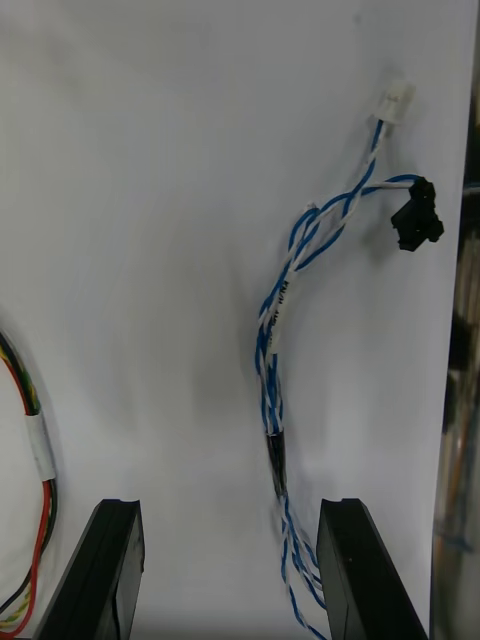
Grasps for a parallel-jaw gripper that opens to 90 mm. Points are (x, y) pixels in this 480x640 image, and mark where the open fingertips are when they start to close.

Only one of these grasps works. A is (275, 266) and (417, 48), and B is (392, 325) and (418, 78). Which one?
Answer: B

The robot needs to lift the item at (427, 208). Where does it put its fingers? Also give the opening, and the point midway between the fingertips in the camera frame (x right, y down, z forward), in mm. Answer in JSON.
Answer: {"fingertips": [[335, 245], [472, 181]], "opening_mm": 33, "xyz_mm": [40, -25, 92]}

